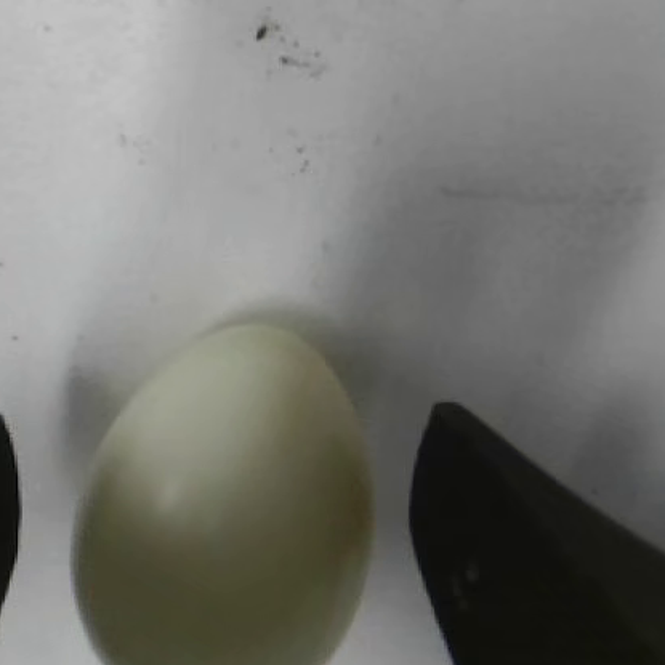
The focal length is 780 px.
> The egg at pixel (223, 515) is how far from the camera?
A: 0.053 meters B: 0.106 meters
B
